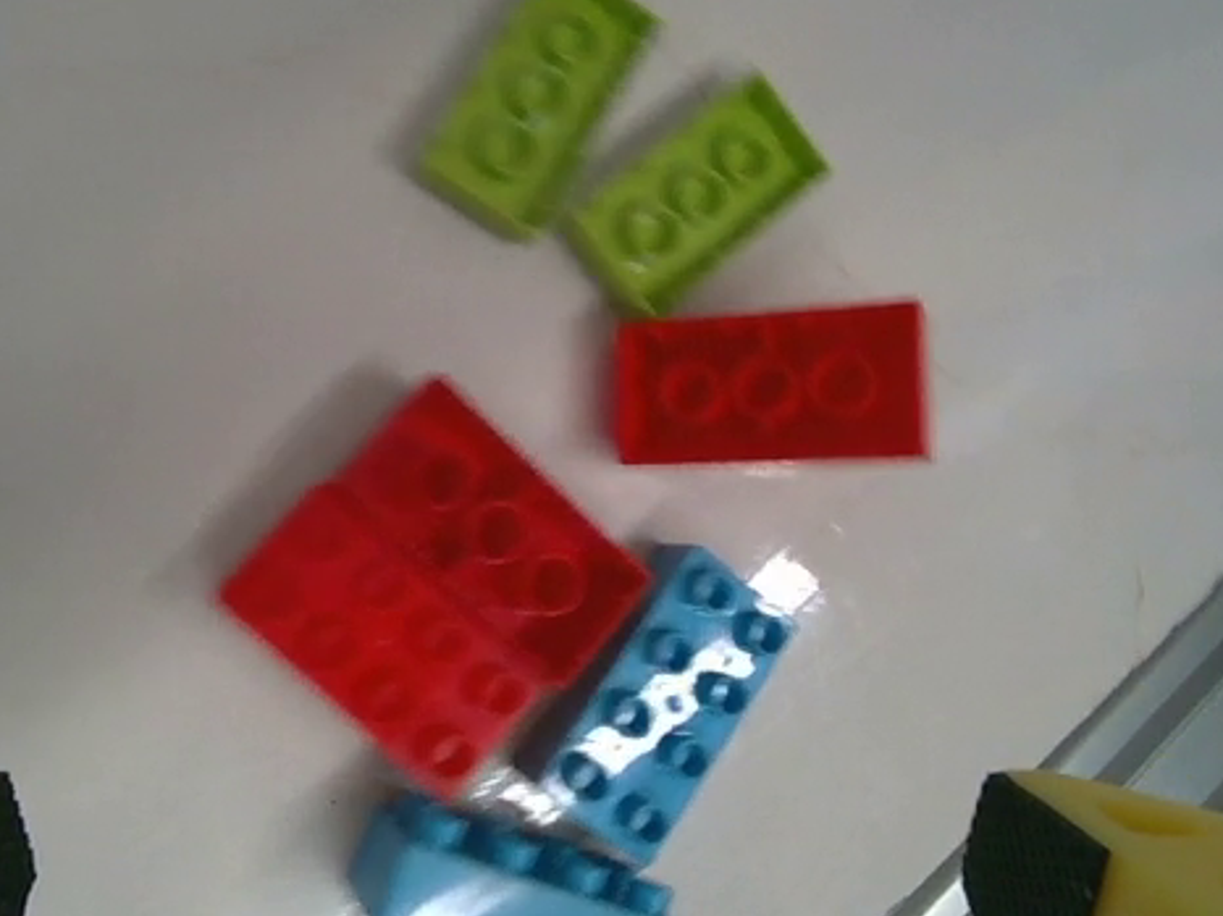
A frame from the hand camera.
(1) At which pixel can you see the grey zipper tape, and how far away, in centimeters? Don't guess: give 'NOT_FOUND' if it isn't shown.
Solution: NOT_FOUND
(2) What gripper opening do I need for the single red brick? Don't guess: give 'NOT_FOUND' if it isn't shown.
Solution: 3.2 centimetres
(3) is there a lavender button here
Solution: no
